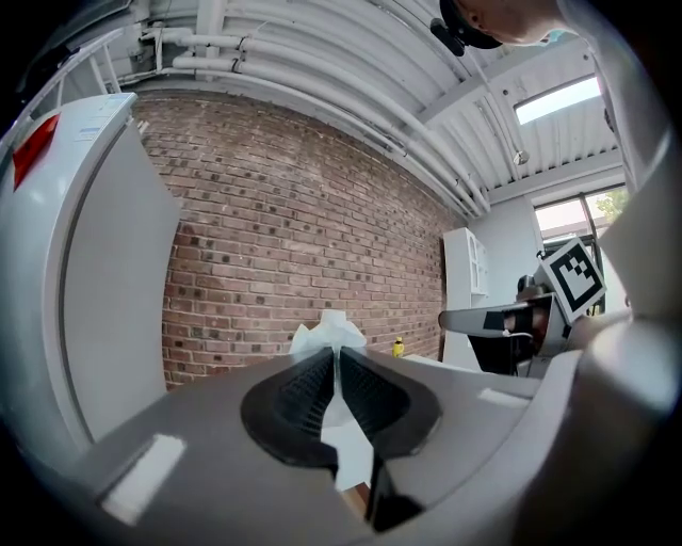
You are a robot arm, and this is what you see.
- Could you tell me how far apart the spot at pixel 417,330 and the spot at pixel 456,363 really are?
- 2.0 feet
- Could you tell me how far apart the spot at pixel 261,326 and the spot at pixel 229,265 really are?
- 1.1 feet
- Could you tell me how far apart the spot at pixel 413,150 and the spot at pixel 419,231 really are?
- 2.6 feet
- Tell me the distance between the camera and the spot at pixel 417,330.
- 4.2 feet
- How far does the spot at pixel 419,231 lie from the point of view of this shot?
- 4.8 feet
- What's the camera's distance to the spot at pixel 261,326?
- 2.3 feet
